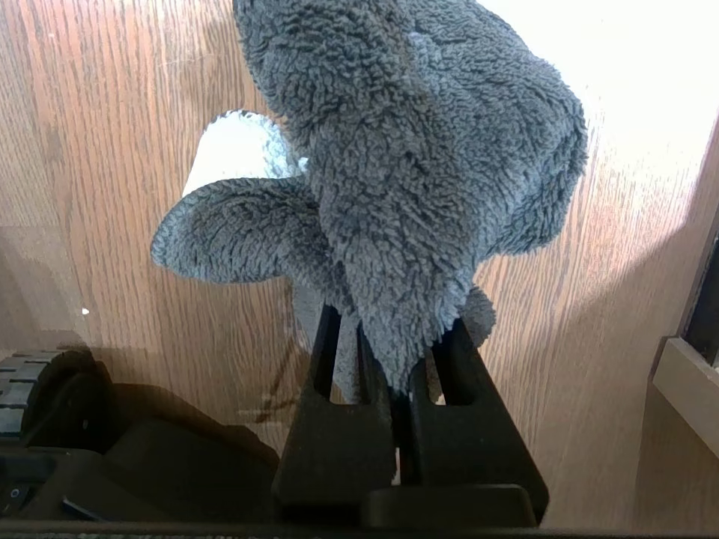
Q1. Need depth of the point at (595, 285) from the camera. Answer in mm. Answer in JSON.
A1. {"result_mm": 490}

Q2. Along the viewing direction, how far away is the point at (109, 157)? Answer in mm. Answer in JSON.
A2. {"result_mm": 427}

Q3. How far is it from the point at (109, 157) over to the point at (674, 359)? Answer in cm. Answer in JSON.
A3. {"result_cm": 59.4}

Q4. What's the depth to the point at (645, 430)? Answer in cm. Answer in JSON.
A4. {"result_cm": 57.4}

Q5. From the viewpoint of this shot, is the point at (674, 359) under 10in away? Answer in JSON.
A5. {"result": false}

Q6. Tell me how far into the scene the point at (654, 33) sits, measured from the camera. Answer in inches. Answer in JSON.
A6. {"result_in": 15.7}

